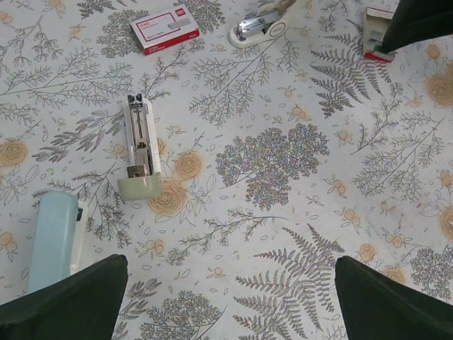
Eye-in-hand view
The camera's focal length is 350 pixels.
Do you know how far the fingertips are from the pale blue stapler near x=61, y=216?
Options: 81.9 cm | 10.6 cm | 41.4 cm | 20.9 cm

20.9 cm

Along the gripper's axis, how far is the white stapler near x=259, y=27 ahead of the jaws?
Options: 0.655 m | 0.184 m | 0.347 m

0.347 m

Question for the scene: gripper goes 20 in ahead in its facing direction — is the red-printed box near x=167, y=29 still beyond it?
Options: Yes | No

No

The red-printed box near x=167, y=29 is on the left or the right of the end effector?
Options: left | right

left

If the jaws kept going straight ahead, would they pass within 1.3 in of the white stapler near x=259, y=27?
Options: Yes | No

No

